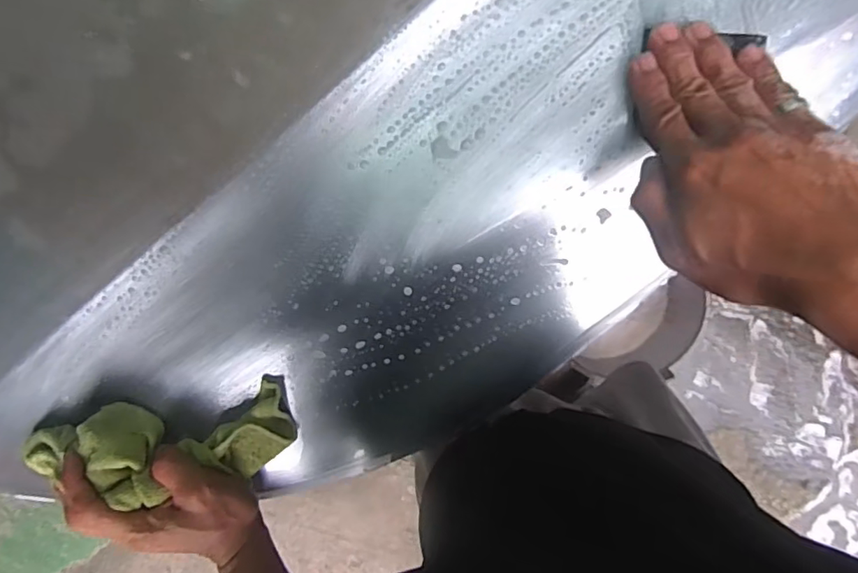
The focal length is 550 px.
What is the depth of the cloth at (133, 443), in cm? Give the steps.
Edge pixels: (23, 462), (285, 386)
Real size ≈ 20.6 cm
Size in the image = √((285 - 23)² + (462 - 386)²) = 273 px
Depth = focal length × real size / size in the image = 550 × 20.6 / 273 = 41.5 cm
